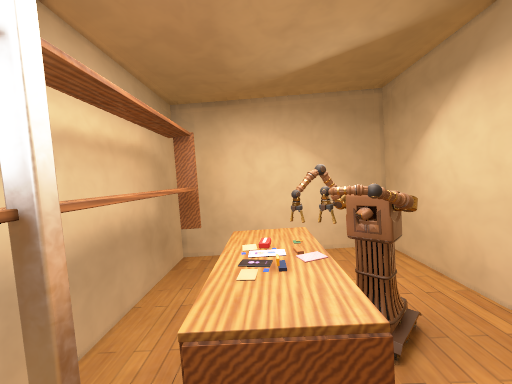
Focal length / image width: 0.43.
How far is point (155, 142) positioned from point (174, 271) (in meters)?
1.877

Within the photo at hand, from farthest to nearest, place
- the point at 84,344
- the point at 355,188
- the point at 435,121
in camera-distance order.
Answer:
the point at 435,121 → the point at 84,344 → the point at 355,188

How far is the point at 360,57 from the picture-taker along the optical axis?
2697mm

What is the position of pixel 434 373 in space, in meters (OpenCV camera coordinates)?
(1.094, 1.113, 1.409)

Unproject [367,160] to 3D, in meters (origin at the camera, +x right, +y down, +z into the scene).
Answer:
(1.847, -0.522, 3.808)

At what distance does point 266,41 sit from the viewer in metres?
2.253

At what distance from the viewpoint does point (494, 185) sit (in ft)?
6.652

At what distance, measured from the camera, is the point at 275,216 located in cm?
390.6

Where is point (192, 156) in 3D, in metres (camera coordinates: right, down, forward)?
(-0.781, -0.437, 2.828)

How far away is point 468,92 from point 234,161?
2959mm

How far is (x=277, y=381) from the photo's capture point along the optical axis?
2.807 feet

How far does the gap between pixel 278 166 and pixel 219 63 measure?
1.801 metres

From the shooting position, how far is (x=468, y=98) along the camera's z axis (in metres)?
2.220

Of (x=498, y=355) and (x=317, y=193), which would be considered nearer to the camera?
(x=498, y=355)

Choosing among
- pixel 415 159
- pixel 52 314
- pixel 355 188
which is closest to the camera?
pixel 52 314

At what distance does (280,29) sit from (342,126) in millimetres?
2122

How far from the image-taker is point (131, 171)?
2.586m

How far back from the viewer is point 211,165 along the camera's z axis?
3.888m

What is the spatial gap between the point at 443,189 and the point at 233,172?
2.828m

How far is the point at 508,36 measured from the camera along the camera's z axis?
1.836m

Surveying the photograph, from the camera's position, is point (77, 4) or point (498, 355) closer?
point (498, 355)

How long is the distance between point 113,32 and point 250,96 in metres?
2.085

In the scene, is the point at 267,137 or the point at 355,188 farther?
the point at 267,137
